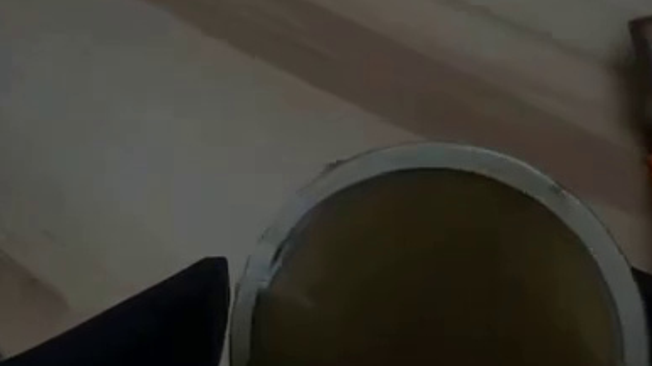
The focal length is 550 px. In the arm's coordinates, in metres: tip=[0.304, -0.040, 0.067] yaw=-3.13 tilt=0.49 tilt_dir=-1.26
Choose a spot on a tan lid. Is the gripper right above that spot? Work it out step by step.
Tan lid: at (440, 306)
Where the gripper would land: (420, 278)
Gap right in the image ≈ 0.005 m
Gap up in the image ≈ -0.002 m
Image right, in the arm's axes = (cos(yaw), sin(yaw)) = (cos(-3.13), sin(-3.13)) = (-1.000, -0.012)
Image up, in the arm's axes = (-sin(yaw), cos(yaw)) = (0.012, -1.000)
Move = gap right · image right + gap up · image up = 0.005 · (-1.000, -0.012) + (-0.002) · (0.012, -1.000) = (-0.005, 0.002) m
New position = tip + move = (0.304, -0.040) + (-0.005, 0.002) = (0.299, -0.038) m
Distance to move = √((-0.005)² + 0.002²) = 0.005 m
Lined up (within 0.02 m)? 0.005 < 0.02, so yes
